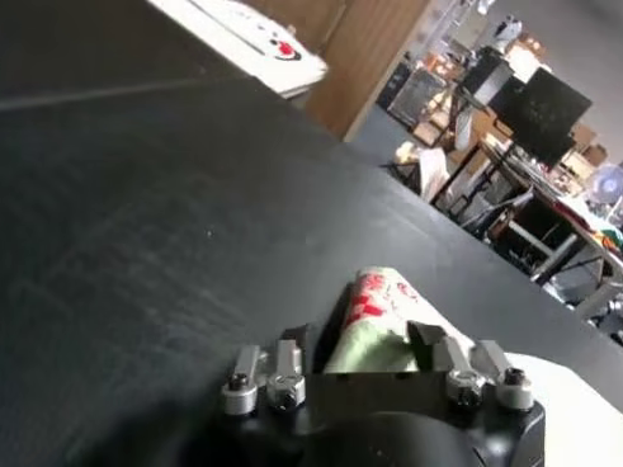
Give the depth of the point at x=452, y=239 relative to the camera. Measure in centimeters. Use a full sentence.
The point at x=452, y=239 appears at a camera distance of 52.5 cm.
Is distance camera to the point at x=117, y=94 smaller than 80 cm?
yep
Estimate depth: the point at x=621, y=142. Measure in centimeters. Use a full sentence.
From the lens, the point at x=621, y=142 is about 594.3 cm away.
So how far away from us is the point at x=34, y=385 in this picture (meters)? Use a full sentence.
The distance between the lens and the point at x=34, y=385 is 0.148 m.
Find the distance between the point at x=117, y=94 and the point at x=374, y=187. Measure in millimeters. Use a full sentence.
The point at x=374, y=187 lies at a distance from the point at x=117, y=94 of about 294 mm.
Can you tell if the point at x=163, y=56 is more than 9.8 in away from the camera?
yep
